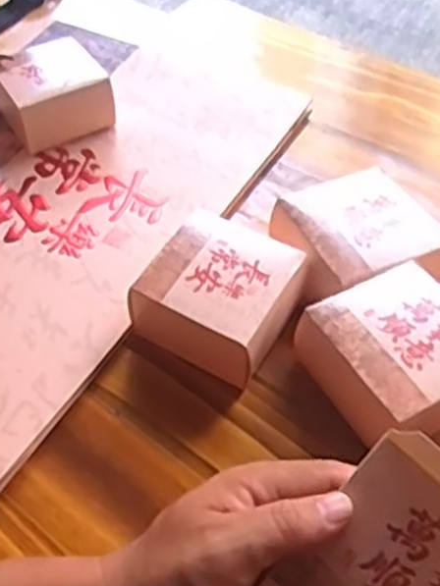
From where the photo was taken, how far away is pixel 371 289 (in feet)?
1.529

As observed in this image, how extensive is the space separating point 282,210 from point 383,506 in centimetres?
23.7

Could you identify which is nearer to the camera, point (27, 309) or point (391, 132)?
point (27, 309)

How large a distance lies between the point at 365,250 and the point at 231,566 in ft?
0.783

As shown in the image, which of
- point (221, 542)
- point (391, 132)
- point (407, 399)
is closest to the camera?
point (221, 542)

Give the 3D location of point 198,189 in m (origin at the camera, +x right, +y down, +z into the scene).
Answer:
(-0.017, -0.084, 0.589)

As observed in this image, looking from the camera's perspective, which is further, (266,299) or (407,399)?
(266,299)

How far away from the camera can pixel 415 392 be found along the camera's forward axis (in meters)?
0.423

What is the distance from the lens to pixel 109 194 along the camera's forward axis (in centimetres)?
59.3

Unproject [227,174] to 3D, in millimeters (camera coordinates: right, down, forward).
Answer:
(6, -99, 604)

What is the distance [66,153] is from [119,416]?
0.855 feet

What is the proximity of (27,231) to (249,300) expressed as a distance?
0.677 feet

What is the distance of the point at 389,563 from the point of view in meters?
0.331

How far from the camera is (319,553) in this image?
13.47 inches

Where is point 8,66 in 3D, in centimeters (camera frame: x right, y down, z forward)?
(-18.8, -20.2, 62.0)

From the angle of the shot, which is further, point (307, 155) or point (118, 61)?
point (118, 61)

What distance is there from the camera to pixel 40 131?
24.05 inches

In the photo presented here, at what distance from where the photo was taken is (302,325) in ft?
1.516

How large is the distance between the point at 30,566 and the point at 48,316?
197mm

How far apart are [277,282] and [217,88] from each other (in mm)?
272

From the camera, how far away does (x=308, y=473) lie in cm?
35.0

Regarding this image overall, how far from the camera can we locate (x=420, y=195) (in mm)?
596

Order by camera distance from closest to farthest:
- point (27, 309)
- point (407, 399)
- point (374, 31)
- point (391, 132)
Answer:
point (407, 399)
point (27, 309)
point (391, 132)
point (374, 31)
